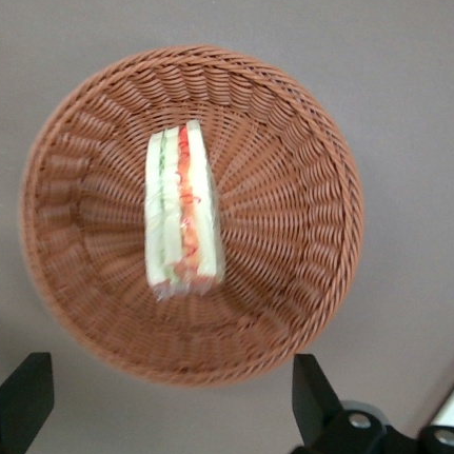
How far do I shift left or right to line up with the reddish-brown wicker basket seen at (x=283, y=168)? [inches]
right: 3.3 inches
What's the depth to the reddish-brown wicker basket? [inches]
14.7 inches
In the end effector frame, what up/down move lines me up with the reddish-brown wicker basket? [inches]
up: 2.8 inches
